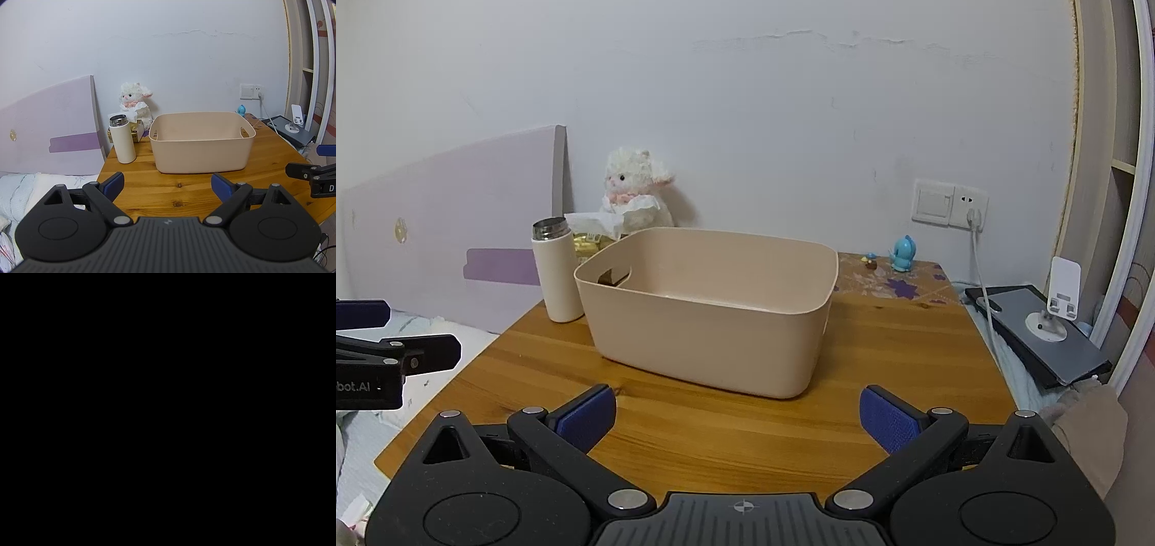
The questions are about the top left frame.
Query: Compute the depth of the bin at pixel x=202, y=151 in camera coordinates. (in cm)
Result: 39
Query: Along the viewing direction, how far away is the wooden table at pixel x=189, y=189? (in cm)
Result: 40
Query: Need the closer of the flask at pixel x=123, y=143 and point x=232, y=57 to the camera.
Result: flask at pixel x=123, y=143
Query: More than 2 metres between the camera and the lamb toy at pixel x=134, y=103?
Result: no
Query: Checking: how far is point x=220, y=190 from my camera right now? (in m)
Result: 0.12
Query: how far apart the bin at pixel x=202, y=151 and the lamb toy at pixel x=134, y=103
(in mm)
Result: 432
